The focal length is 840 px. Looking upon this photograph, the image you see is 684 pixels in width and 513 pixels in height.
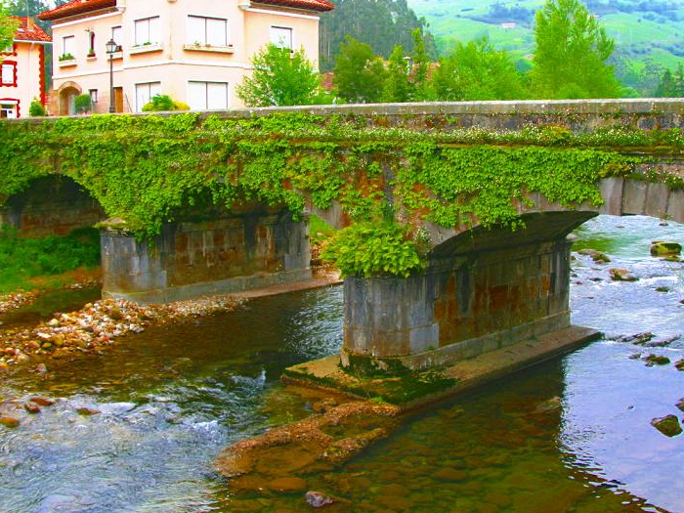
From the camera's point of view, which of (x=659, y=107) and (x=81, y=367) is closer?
(x=659, y=107)

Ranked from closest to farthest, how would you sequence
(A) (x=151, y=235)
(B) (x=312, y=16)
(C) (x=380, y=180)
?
1. (C) (x=380, y=180)
2. (A) (x=151, y=235)
3. (B) (x=312, y=16)

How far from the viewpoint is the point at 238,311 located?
3065cm

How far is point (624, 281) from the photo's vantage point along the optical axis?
110 feet

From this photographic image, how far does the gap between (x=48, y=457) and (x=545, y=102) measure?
12911 millimetres

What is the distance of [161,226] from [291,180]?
9262mm

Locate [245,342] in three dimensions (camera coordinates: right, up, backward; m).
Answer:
(-3.00, -2.68, -26.55)

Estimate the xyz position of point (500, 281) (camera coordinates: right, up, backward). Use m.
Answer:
(4.42, -0.70, -23.36)

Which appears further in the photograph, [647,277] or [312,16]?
[312,16]

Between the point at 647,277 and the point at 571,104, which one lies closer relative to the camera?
the point at 571,104

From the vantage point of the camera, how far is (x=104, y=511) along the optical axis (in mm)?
15543

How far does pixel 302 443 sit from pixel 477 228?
646 centimetres

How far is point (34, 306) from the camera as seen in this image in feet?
102

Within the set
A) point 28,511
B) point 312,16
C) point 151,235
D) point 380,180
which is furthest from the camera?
point 312,16

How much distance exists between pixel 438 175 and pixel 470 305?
4.41 meters

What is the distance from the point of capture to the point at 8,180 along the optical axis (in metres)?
35.8

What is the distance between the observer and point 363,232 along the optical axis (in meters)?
21.1

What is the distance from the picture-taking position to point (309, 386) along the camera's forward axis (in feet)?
71.5

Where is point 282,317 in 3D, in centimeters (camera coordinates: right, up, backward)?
(-207, -212, -2974)

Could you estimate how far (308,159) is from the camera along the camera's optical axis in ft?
74.9

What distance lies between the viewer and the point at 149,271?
31.1 meters

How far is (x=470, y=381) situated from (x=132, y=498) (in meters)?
9.10

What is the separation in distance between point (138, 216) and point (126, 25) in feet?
52.7
